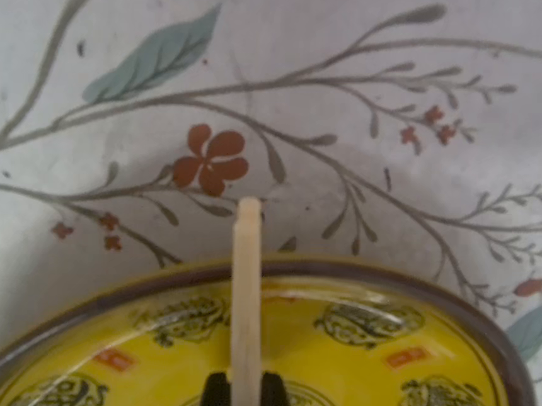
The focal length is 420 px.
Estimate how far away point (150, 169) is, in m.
0.089
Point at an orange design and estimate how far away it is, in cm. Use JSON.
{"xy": [201, 164], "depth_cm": 9.0}
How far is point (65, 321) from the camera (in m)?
0.089
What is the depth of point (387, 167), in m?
0.096
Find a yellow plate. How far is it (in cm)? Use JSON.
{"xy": [403, 398], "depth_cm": 11.4}
